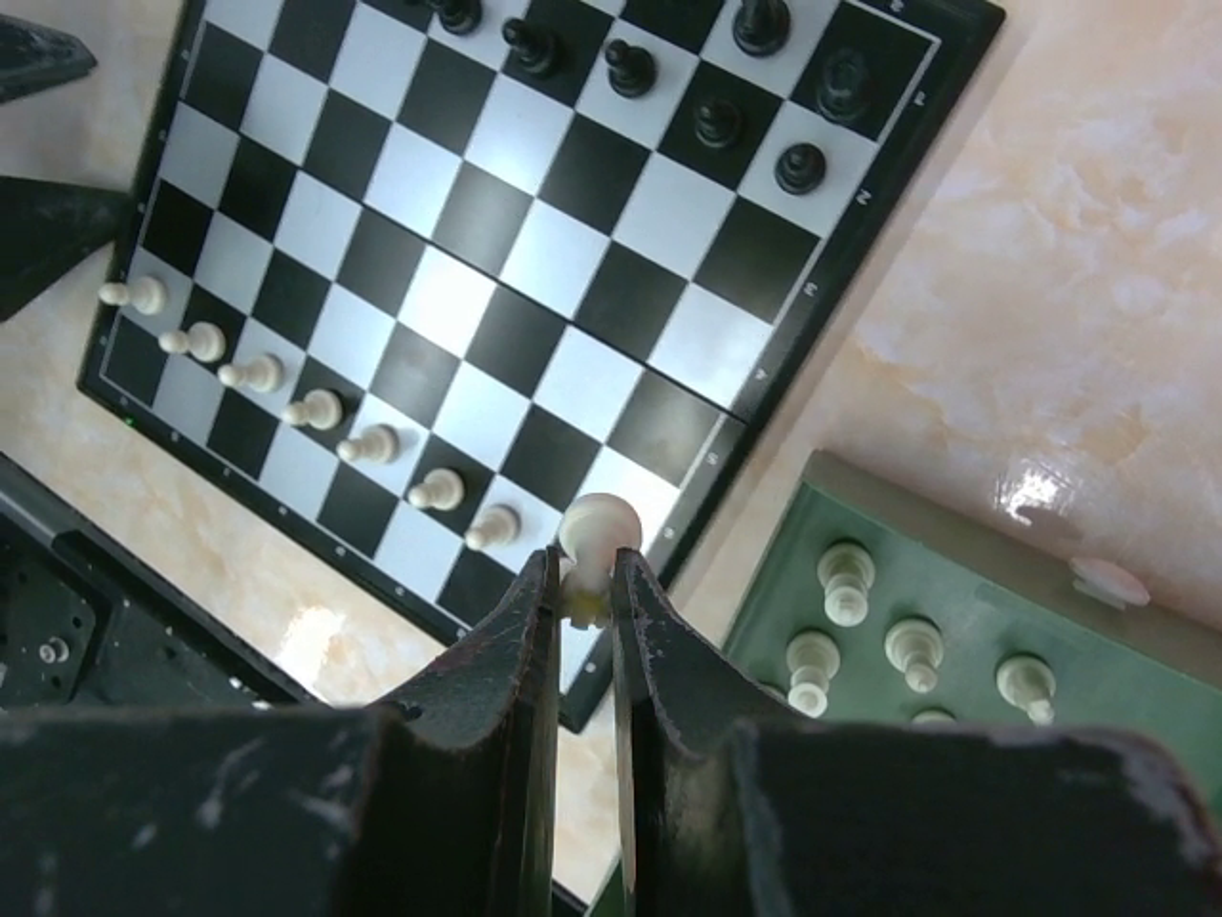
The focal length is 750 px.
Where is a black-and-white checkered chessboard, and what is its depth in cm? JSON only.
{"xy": [527, 277], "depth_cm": 27.0}
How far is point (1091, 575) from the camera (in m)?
0.210
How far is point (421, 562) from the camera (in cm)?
30.4
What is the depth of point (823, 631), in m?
0.275
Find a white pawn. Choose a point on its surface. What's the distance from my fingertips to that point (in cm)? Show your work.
Where the fingertips would meet: pixel (592, 566), depth ≈ 14.9 cm
White pawn: pixel (440, 491), depth ≈ 29.2 cm
Ahead = object depth - fingertip depth = 29.2 - 14.9 = 14.3 cm
Right of the fingertips ≈ -6.3 cm
Down from the fingertips ≈ -1.0 cm
Straight-line distance = √(ahead² + right² + down²) = √(14.3² + (-6.3)² + (-1.0)²) = 15.7 cm
